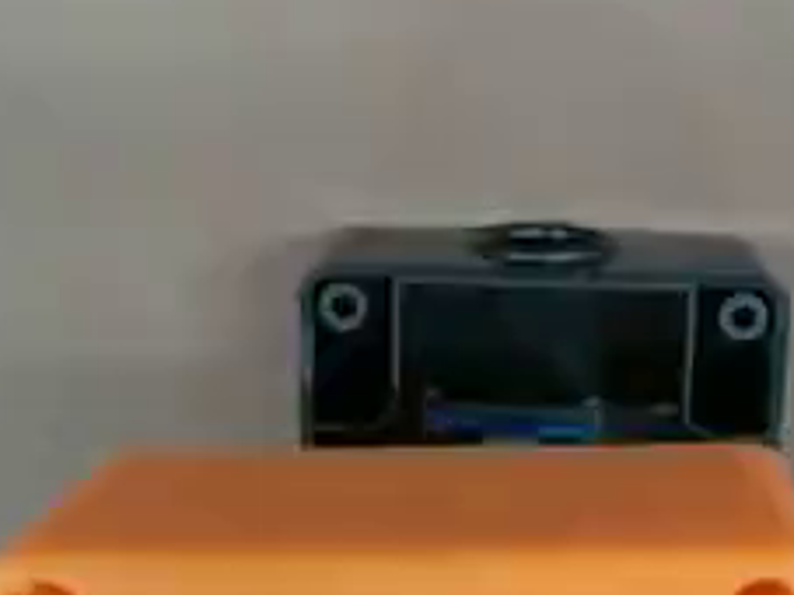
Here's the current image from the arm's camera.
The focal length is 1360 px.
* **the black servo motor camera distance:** 193 mm
